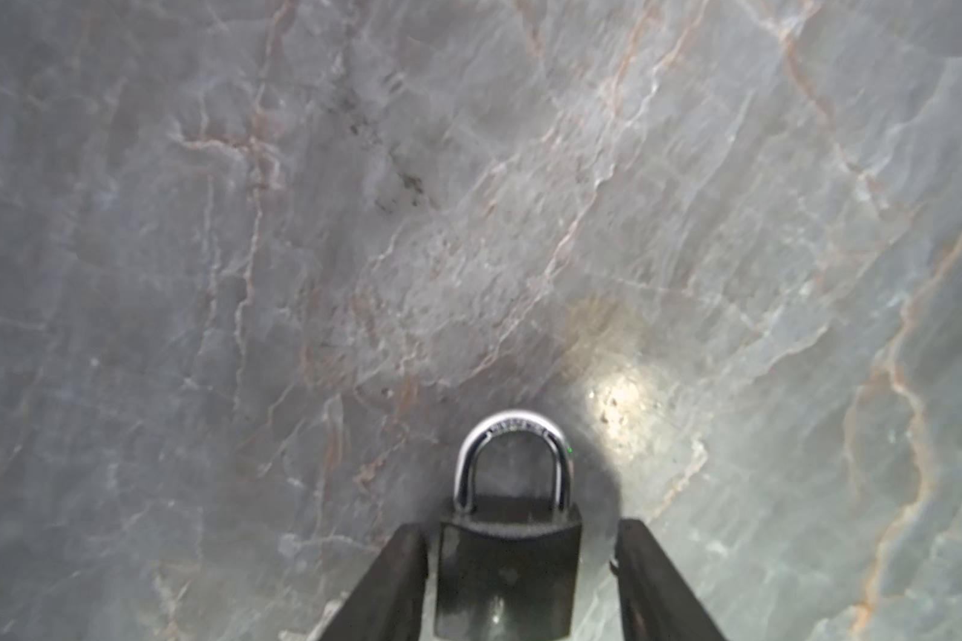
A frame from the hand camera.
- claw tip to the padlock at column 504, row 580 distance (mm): 6
